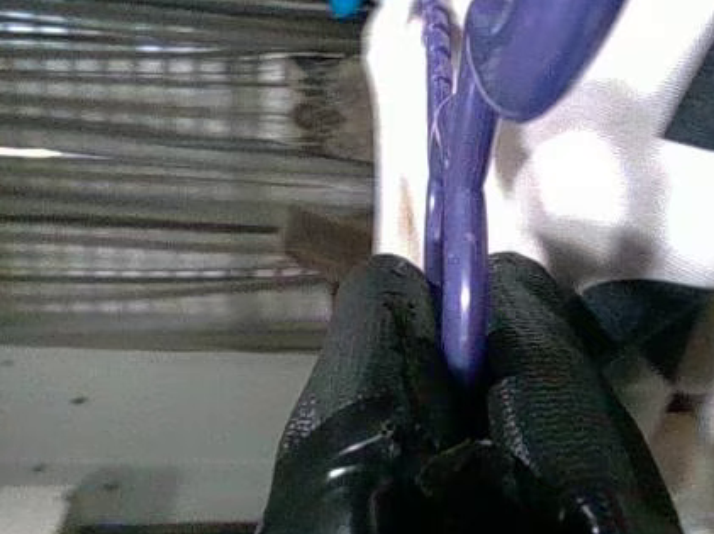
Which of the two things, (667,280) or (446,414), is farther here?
(667,280)

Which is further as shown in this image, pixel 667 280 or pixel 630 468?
pixel 667 280

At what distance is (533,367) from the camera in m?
0.067

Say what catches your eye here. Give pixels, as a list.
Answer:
- purple hanger (529,21)

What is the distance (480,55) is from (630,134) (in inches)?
1.34

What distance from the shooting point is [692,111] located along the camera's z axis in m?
0.081

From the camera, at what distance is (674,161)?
8.3cm

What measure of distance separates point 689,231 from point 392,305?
0.132ft

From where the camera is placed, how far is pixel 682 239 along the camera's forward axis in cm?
8.4

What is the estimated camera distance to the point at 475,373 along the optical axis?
2.78 inches

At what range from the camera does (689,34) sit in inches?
3.15

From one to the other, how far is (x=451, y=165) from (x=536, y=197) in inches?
1.18

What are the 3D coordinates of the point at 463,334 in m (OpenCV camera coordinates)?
(0.011, 0.007, 0.071)

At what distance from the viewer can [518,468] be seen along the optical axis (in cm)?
6.1

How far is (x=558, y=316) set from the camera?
0.241 ft

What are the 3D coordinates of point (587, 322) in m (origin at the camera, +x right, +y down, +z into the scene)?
(0.030, 0.007, 0.090)
